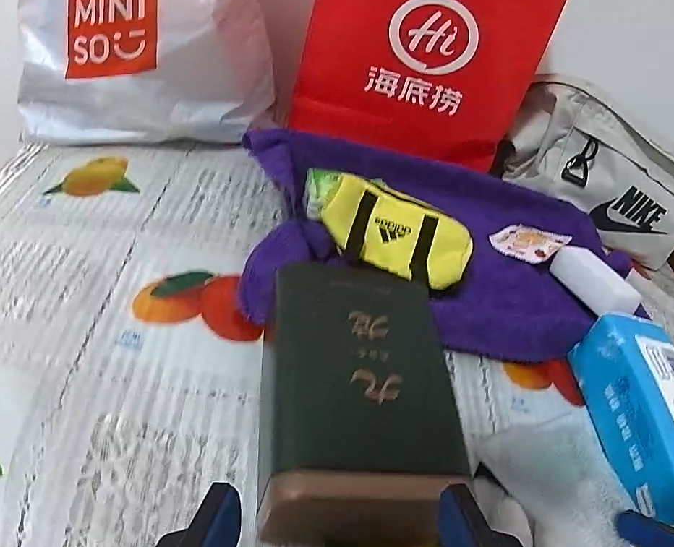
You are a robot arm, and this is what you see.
Between the fruit-print tablecloth at pixel (7, 385) and the point at (587, 304), the one more in the foreground is the fruit-print tablecloth at pixel (7, 385).
The fruit-print tablecloth at pixel (7, 385) and the dark green box at pixel (358, 399) are 18.4 centimetres apart.
From the camera, the grey Nike bag at pixel (611, 194) is more distant than the fruit-print sachet at pixel (529, 242) by 7.0 centimetres.
From the viewpoint of this photo, the white sponge at pixel (594, 280) is 34.5 centimetres away.
The range offset of the red paper bag at pixel (430, 31) beyond the dark green box at pixel (358, 399) is 21.6 centimetres.
From the lens, the point at (223, 166) is about 38.9 centimetres away.
From where the picture was taken, the point at (5, 446) is about 15.9 centimetres away.
From the camera's viewpoint, the closer of the point at (400, 296) and the point at (401, 45) is the point at (400, 296).
